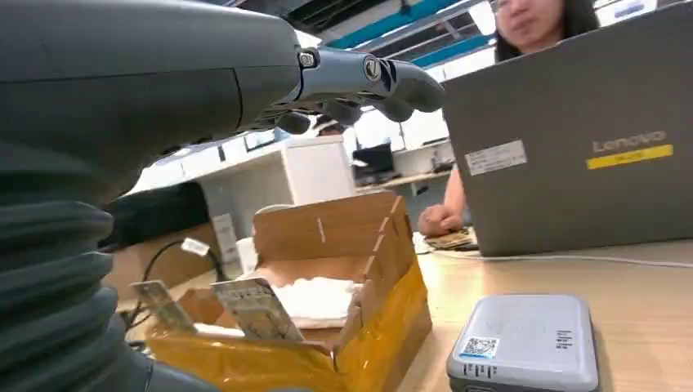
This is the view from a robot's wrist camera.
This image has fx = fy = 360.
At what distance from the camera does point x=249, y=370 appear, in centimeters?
Roughly 24.3 centimeters.
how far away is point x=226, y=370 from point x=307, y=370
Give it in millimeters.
Roughly 73 millimeters.
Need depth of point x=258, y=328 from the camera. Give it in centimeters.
Roughly 23.2 centimeters.
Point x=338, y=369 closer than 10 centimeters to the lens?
No.
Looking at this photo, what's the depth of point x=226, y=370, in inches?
Roughly 10.0 inches.
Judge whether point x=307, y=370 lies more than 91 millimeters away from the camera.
Yes.
